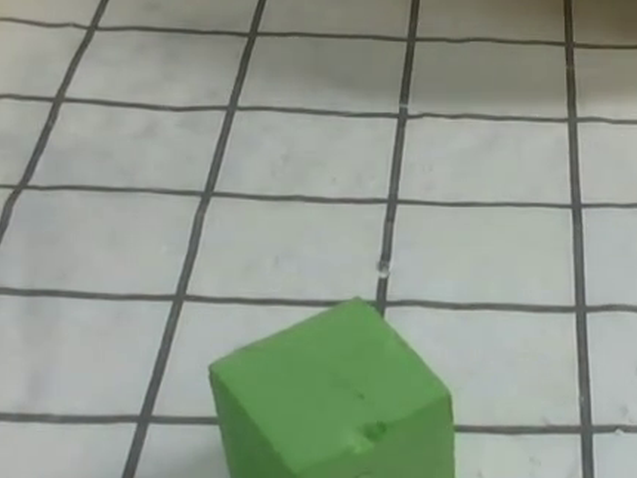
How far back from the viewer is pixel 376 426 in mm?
243

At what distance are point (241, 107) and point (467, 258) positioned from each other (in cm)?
9.2

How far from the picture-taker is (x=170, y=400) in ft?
0.992

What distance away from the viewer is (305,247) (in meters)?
0.341

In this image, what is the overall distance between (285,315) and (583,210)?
0.085m

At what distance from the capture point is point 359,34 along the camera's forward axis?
1.376 feet

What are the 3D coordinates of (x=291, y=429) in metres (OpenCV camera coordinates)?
(-0.005, 0.035, 0.244)

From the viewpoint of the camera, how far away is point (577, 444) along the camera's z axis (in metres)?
0.284

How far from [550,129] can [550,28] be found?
5.3cm

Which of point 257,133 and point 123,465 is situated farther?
point 257,133

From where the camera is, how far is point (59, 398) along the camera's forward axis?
305 millimetres

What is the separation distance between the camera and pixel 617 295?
0.321 meters

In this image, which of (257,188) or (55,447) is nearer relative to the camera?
(55,447)

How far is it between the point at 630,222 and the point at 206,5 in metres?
0.163

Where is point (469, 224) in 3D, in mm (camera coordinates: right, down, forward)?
(39, -4, 345)

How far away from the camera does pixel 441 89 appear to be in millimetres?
394

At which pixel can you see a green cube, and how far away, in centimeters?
(337, 437), 24.2 centimeters

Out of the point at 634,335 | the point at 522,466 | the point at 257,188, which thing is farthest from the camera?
the point at 257,188
